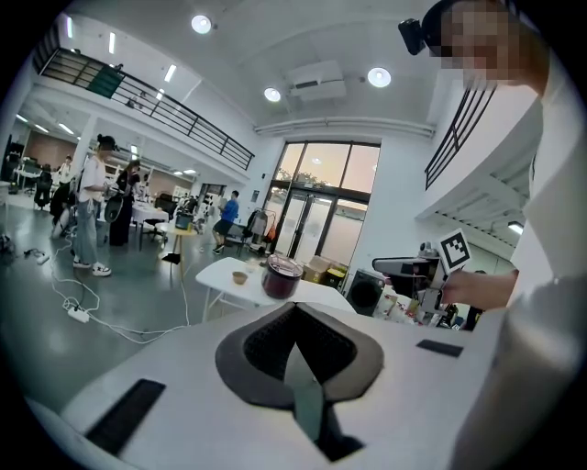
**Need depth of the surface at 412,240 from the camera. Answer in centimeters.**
270.5 centimeters

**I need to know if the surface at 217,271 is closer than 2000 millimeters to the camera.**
yes

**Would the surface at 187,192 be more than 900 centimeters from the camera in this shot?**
no

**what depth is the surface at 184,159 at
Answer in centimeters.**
345.3 centimeters

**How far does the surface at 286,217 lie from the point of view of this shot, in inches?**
180.2 inches

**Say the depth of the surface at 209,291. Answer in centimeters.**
82.3 centimeters

